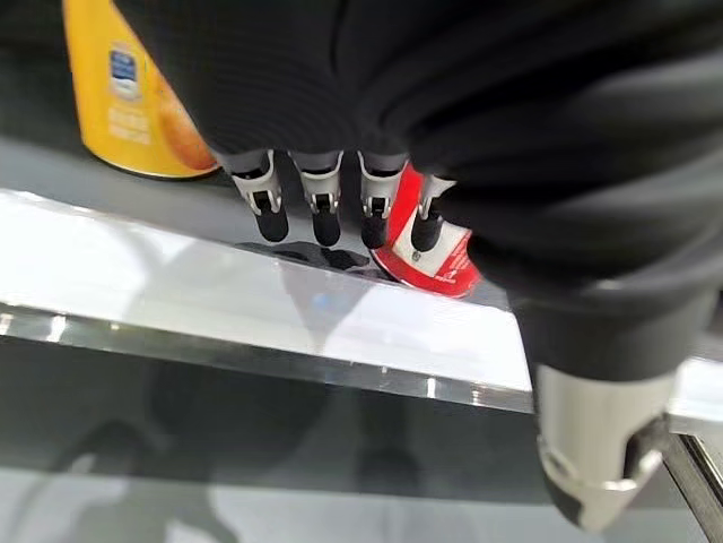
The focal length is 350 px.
Prompt: In terms of distance to the camera, which is greater: point (220, 82) or point (271, 220)?
1. point (220, 82)
2. point (271, 220)
Response: 2

Prompt: At what distance from the camera does point (629, 181) appear?
1. 4 centimetres
2. 9 centimetres
3. 19 centimetres
4. 2 centimetres
Response: 1

Prompt: Point (472, 308) or point (98, 232), which one's closer?
1. point (98, 232)
2. point (472, 308)
Response: 1

Prompt: Report the depth value at point (234, 130).
1. 8 centimetres
2. 12 centimetres
Response: 1

